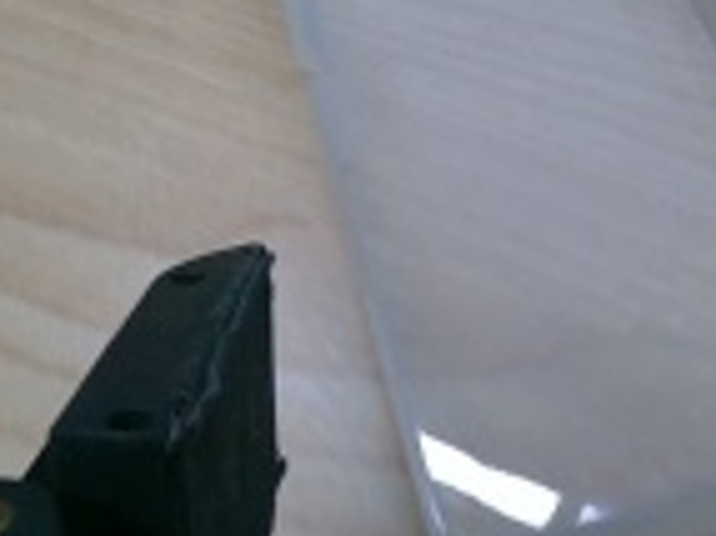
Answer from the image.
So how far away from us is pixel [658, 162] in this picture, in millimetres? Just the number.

167

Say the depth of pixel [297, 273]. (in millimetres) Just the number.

162

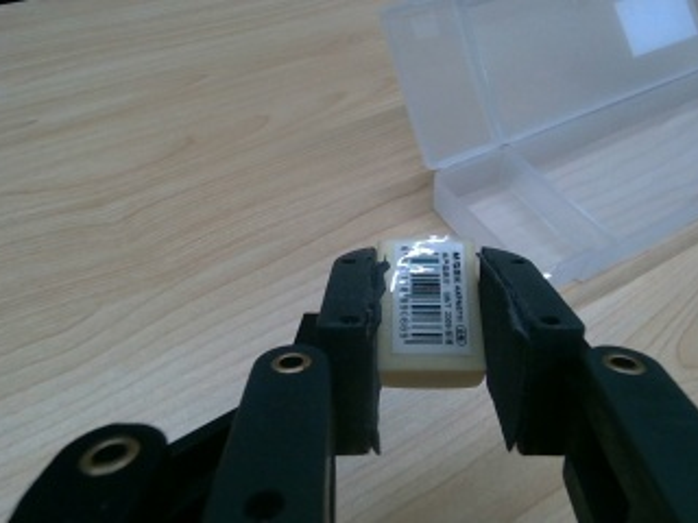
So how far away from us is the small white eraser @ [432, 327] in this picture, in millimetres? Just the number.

95

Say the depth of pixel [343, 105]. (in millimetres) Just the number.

280

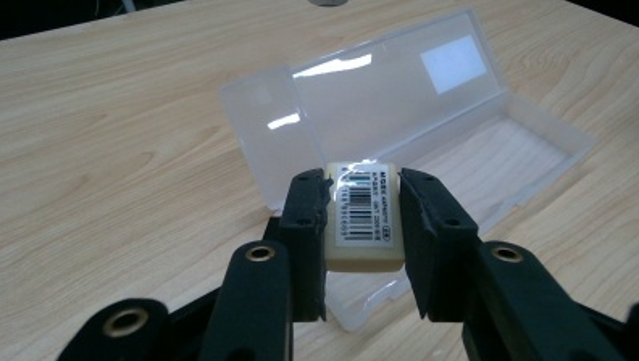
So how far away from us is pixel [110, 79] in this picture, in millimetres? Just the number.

311

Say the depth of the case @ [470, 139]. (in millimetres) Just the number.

261

